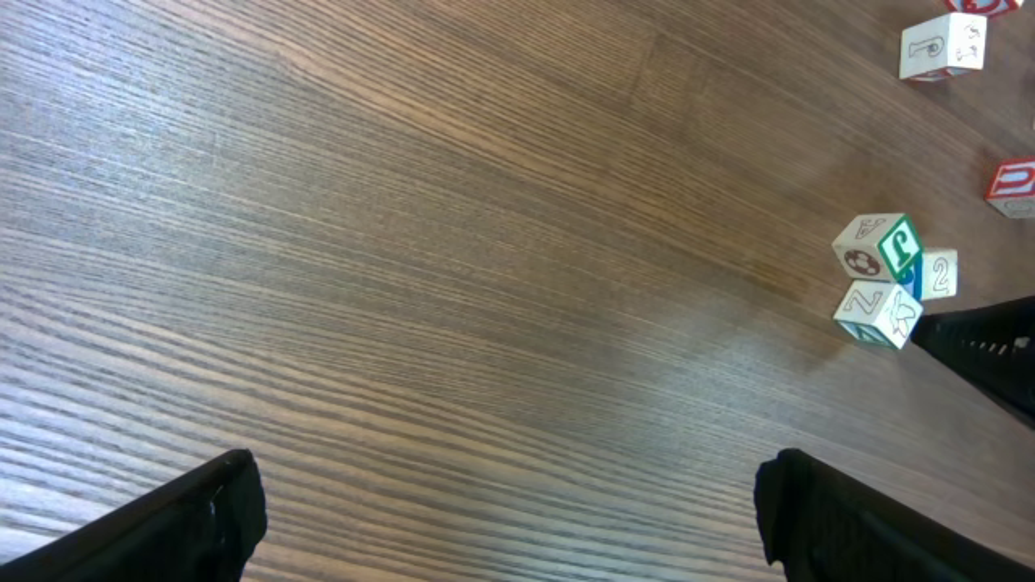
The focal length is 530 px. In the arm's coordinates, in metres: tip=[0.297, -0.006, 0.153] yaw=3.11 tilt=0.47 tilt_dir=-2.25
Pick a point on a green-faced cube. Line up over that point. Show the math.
Green-faced cube: at (878, 312)
Spot straight below the gripper: (414, 332)
Error right in the image ~ 0.269 m
Error up in the image ~ 0.005 m
Image right, in the arm's axes = (cos(yaw), sin(yaw)) = (cos(3.11), sin(3.11)) = (-1.000, 0.032)
Image up, in the arm's axes = (-sin(yaw), cos(yaw)) = (-0.032, -1.000)
Move = error right * image right + error up * image up = 0.269 * (-1.000, 0.032) + 0.005 * (-0.032, -1.000) = (-0.269, 0.004) m
New position = tip + move = (0.297, -0.006) + (-0.269, 0.004) = (0.028, -0.002) m
Length of the move = sqrt((-0.269)**2 + 0.004**2) = 0.269 m
Lined up before the move (within 0.02 m)? 0.269 >= 0.02, so no
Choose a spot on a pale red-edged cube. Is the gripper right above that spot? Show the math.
Pale red-edged cube: at (1011, 188)
Spot straight below the gripper: (414, 332)
Error right in the image ~ 0.402 m
Error up in the image ~ 0.086 m
Image right, in the arm's axes = (cos(yaw), sin(yaw)) = (cos(3.11), sin(3.11)) = (-1.000, 0.032)
Image up, in the arm's axes = (-sin(yaw), cos(yaw)) = (-0.032, -1.000)
Move = error right * image right + error up * image up = 0.402 * (-1.000, 0.032) + 0.086 * (-0.032, -1.000) = (-0.405, -0.073) m
New position = tip + move = (0.297, -0.006) + (-0.405, -0.073) = (-0.108, -0.079) m
Length of the move = sqrt((-0.405)**2 + (-0.073)**2) = 0.412 m
Lined up (within 0.02 m)? 0.412 >= 0.02, so no
